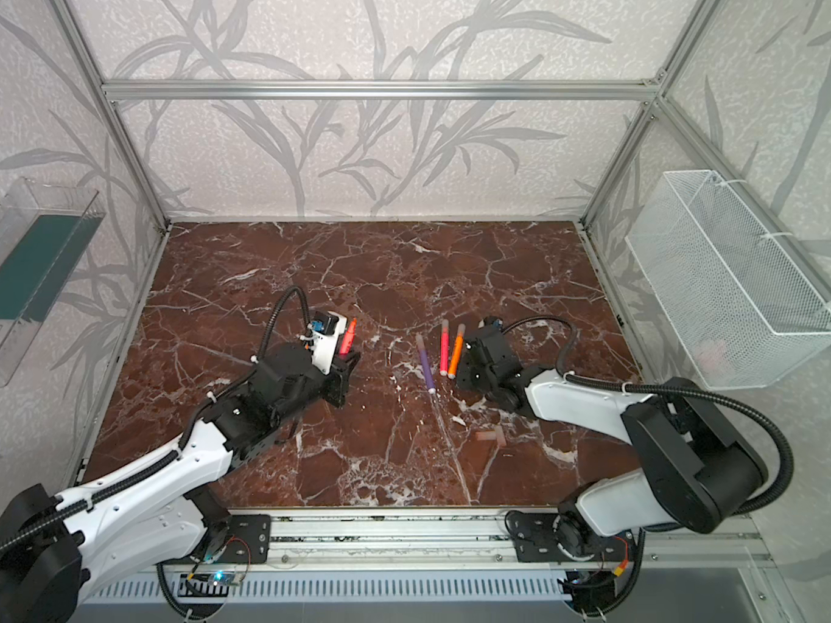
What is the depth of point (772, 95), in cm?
73.9
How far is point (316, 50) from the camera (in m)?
0.922
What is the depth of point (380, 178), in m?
1.178
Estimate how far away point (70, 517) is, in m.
0.428
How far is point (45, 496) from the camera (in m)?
0.435
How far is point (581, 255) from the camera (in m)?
1.165
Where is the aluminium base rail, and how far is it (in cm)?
(340, 539), 76.6 cm
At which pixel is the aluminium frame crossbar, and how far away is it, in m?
(317, 90), 0.975 m
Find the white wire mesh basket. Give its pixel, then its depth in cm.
(740, 307), 64.2 cm
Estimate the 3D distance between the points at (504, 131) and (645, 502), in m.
0.807
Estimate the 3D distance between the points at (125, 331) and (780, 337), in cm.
121.4
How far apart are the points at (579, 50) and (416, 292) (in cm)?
62.3
